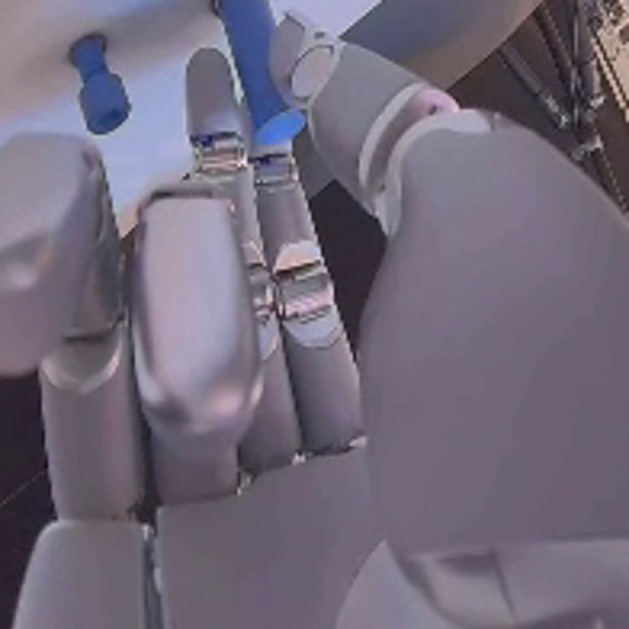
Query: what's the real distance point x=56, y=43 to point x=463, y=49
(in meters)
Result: Close to 0.447m.
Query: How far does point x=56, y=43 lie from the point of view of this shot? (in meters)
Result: It's about 0.096m away.
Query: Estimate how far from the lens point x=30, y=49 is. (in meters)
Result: Around 0.091m.
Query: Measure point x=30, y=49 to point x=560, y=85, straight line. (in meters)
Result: 0.712m
